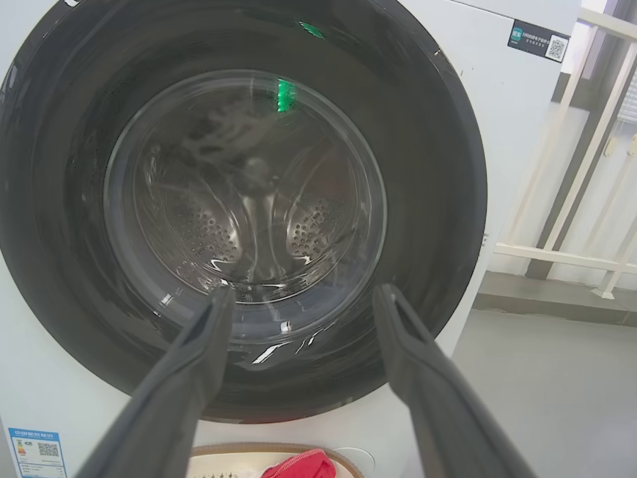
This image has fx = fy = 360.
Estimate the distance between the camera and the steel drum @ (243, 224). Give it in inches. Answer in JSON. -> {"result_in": 16.7}
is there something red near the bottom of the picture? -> yes, there is
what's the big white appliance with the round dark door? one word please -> washer
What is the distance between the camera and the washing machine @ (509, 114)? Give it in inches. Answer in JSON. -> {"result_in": 15.1}
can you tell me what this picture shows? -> a close view of a front-loading washing machine with a round dark door, with two gripper fingers in front and a basket holding something red below.
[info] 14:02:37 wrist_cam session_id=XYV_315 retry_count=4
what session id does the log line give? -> the session id is XYV_315.
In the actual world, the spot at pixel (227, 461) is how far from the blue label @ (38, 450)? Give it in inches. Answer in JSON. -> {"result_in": 10.2}
